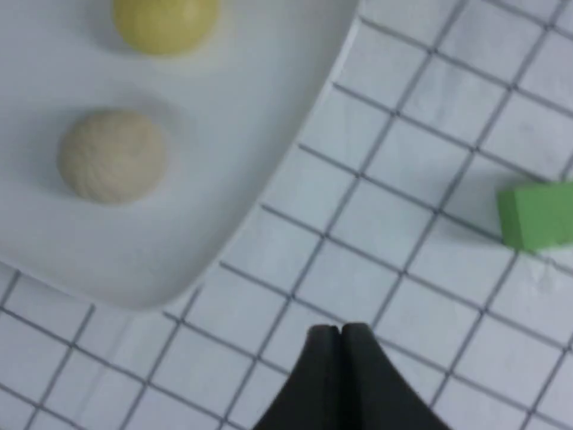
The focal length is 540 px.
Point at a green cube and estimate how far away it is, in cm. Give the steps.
Position in the image: (547, 211)
Edges: (542, 184), (553, 246)
Size in pixels = √((553 - 542)² + (246 - 184)²) = 63 px
Actual size ≈ 3.0 cm
Distance from the camera = focal length × actual size / size in pixels = 540 × 3.0 / 63 = 25.7 cm
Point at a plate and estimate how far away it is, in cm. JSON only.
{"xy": [30, 61], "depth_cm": 31.0}
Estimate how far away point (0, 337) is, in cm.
31.0
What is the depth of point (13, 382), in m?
0.310
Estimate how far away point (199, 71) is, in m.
0.299
